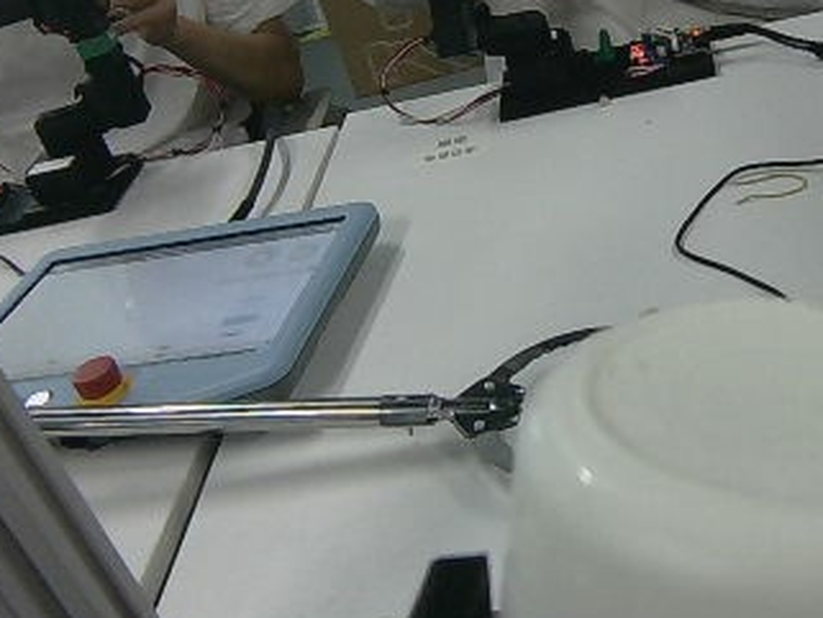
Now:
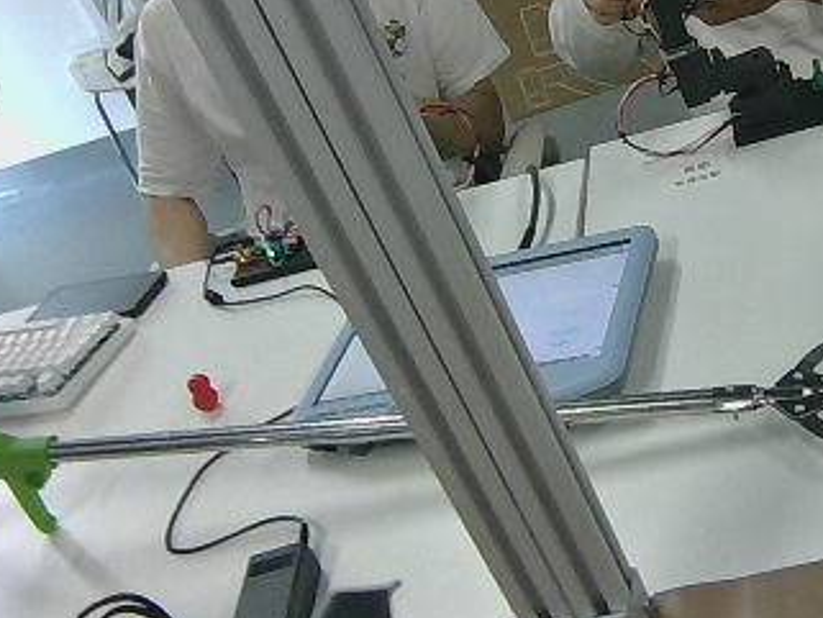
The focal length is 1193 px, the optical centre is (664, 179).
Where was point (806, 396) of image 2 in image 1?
[492, 411]
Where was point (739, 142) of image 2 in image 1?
[506, 115]
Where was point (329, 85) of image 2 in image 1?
out of view
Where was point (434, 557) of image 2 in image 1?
hidden
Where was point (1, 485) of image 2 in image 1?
out of view
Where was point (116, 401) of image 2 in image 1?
out of view
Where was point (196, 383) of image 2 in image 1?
out of view
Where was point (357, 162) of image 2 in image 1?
out of view
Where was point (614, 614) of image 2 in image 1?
out of view
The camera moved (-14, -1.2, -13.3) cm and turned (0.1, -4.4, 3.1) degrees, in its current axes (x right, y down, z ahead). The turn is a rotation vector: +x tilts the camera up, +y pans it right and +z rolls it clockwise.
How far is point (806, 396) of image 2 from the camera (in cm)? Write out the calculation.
Same point in image 1: (492, 411)
Lens distortion: small
Without the rotation = (492, 411) rotated by (-0.1, 4.4, -3.1) degrees = (597, 418)
Disparity in x = 597 − 806 = -209 px
Pixels from centre = 597 − 664 = -67 px
Depth = (focal length × move right − pixels from centre × move ahead) ÷ disparity = (1193 × (-14) − (-67) × (-13.3)) ÷ (-209) = (-16702 − 891.1) ÷ (-209) = -17593.1 ÷ (-209) = 84.2 cm
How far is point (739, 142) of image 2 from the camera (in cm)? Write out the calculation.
Same point in image 1: (506, 115)
Lens distortion: small
Without the rotation = (506, 115) rotated by (-0.1, 4.4, -3.1) degrees = (595, 124)
Disparity in x = 595 − 739 = -144 px
Pixels from centre = 595 − 664 = -69 px
Depth = (focal length × move right − pixels from centre × move ahead) ÷ disparity = (1193 × (-14) − (-69) × (-13.3)) ÷ (-144) = (-16702 − 917.7) ÷ (-144) = -17619.7 ÷ (-144) = 122.4 cm
